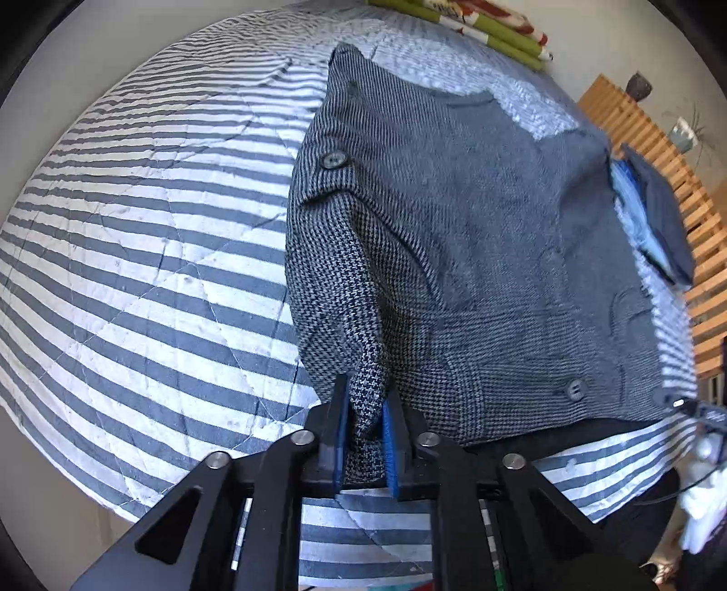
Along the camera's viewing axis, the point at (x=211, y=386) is 5.0 in out.
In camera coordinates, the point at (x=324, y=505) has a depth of 4.6 in.
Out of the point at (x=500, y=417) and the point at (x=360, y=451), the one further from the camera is the point at (x=500, y=417).
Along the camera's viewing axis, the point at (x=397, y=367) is 5.2 in out.
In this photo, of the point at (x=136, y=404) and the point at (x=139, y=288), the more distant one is the point at (x=139, y=288).
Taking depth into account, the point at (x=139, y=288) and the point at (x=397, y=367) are 6.4 in apart.
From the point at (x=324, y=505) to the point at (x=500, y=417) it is 4.2 in.
